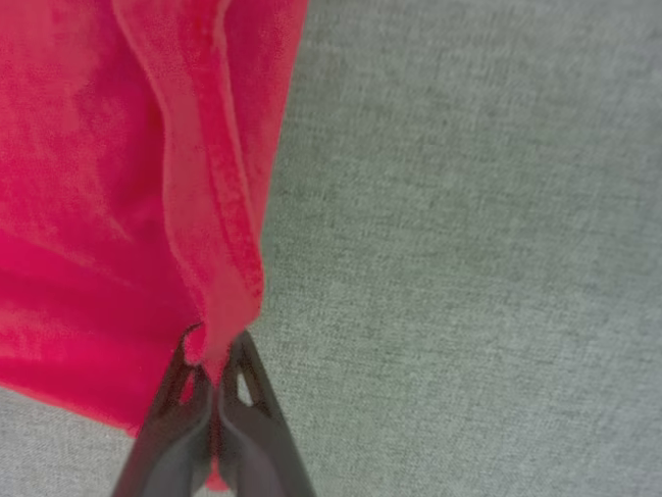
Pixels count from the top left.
In this photo, of the surface at (x=435, y=255) and the surface at (x=549, y=478), the one closer to the camera is the surface at (x=435, y=255).
The estimated depth of the surface at (x=286, y=282) from the camera is 5.2 inches.
The estimated depth of the surface at (x=152, y=337) from the camera is 4.8 inches.
The direct distance between the surface at (x=531, y=302) and the surface at (x=286, y=282) works out to 2.3 inches.
The Euclidean distance from the surface at (x=482, y=252) to the surface at (x=435, y=255) measures 0.4 inches.
The 3D distance between the surface at (x=58, y=326) and the surface at (x=549, y=478) comes to 5.7 inches.
